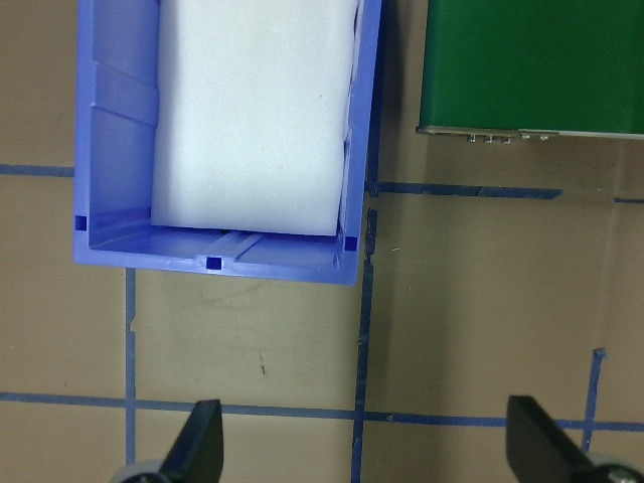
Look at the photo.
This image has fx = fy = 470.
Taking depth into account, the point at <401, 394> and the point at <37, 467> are 40.8 cm apart.
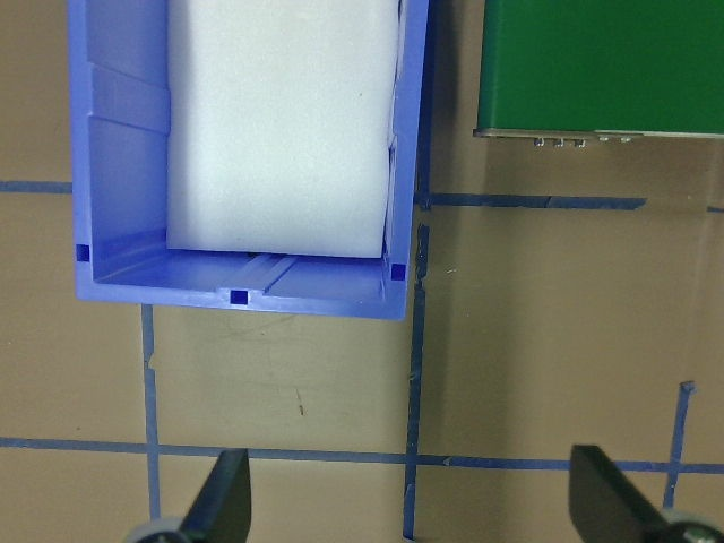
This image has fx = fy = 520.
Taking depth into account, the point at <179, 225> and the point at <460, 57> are 26.4 cm apart.
